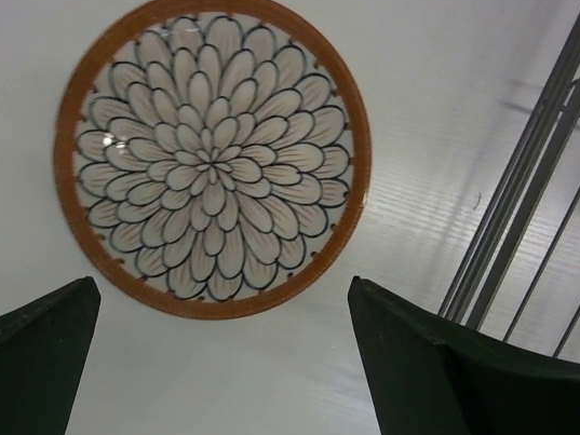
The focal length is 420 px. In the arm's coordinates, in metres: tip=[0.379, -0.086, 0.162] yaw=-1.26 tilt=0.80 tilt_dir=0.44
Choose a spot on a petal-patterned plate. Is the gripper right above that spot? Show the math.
Petal-patterned plate: pixel (213, 147)
Going straight down, the gripper lands at: (257, 246)
Gap right in the picture ≈ -0.031 m
Gap up in the picture ≈ 0.068 m
Picture right, in the arm's axes = (cos(yaw), sin(yaw)) = (cos(-1.26), sin(-1.26)) = (0.306, -0.952)
Picture up, in the arm's axes = (-sin(yaw), cos(yaw)) = (0.952, 0.306)
Move = gap right · picture right + gap up · picture up = -0.031 · (0.306, -0.952) + 0.068 · (0.952, 0.306) = (0.055, 0.050) m
Goal = tip + move = (0.379, -0.086) + (0.055, 0.050) = (0.434, -0.036) m
Length of the move = √(0.055² + 0.050²) = 0.074 m
Lined up (within 0.02 m)? 0.074 ≥ 0.02, so no
